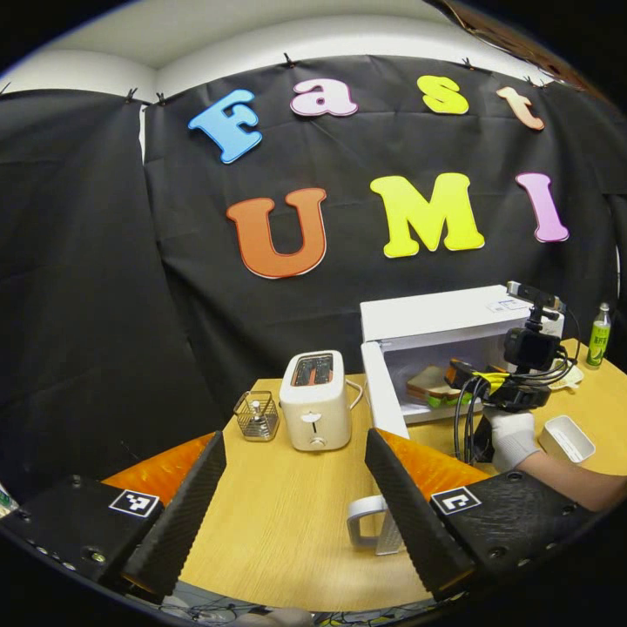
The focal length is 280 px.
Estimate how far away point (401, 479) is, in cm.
8.9
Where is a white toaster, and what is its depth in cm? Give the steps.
Position in the image: (316, 401)
Endpoints: (281, 408), (348, 396)
Size in pixels = sqrt((348 - 281)**2 + (408 - 396)**2) = 68 px
True size ~ 11.8 cm
Depth = focal length * true size / size in pixels = 280 * 11.8 / 68 = 48.6 cm
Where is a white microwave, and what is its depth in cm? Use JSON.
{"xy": [442, 320], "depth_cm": 45.9}
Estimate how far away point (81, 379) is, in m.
0.536
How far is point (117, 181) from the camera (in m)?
0.619
